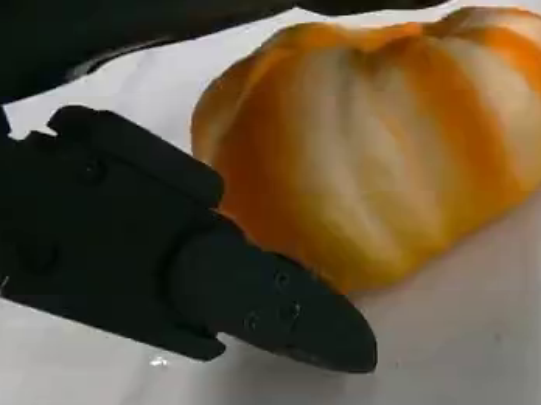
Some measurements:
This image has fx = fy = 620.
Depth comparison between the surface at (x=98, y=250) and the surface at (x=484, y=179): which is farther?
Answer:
The surface at (x=484, y=179), I'd say.
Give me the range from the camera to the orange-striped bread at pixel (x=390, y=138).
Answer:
13.7 cm or so.
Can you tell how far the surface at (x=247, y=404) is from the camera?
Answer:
It's about 15.4 cm away.
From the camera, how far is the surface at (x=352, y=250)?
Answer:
Roughly 14.0 cm.
